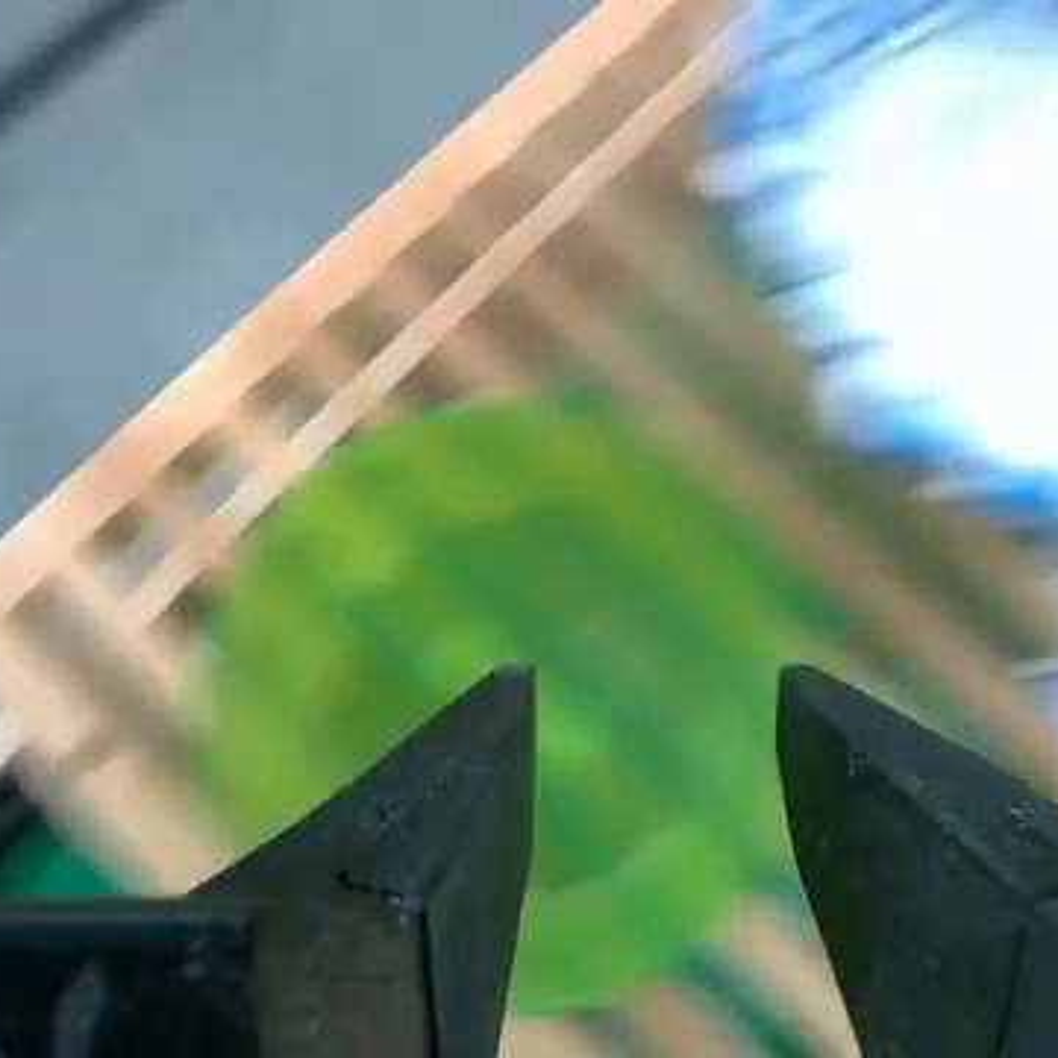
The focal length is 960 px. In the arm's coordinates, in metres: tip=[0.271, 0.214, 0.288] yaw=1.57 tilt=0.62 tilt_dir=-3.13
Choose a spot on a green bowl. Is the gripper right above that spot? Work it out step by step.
Green bowl: pixel (480, 621)
Going straight down, the gripper lands at: (624, 756)
Offset right in the picture ≈ -0.033 m
Offset up in the picture ≈ 0.031 m
Picture right, in the arm's axes = (cos(yaw), sin(yaw)) = (cos(1.57), sin(1.57)) = (0.001, 1.000)
Picture up, in the arm's axes = (-sin(yaw), cos(yaw)) = (-1.000, 0.001)
Move = offset right × picture right + offset up × picture up = -0.033 × (0.001, 1.000) + 0.031 × (-1.000, 0.001) = (-0.031, -0.033) m
Goal = tip + move = (0.271, 0.214) + (-0.031, -0.033) = (0.240, 0.181) m
Length of the move = √((-0.031)² + (-0.033)²) = 0.045 m
Lined up (within 0.02 m)? 0.045 ≥ 0.02, so no
